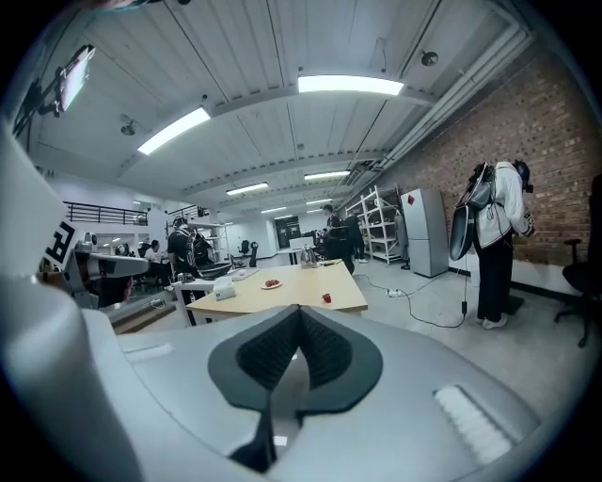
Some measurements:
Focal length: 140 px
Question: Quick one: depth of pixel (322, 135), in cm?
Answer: 234.8 centimeters

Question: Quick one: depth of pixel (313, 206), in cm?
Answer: 517.1 centimeters

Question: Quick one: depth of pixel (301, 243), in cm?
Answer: 342.5 centimeters

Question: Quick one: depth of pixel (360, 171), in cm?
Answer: 364.6 centimeters

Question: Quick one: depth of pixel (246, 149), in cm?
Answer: 240.1 centimeters

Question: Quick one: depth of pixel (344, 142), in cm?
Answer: 264.9 centimeters

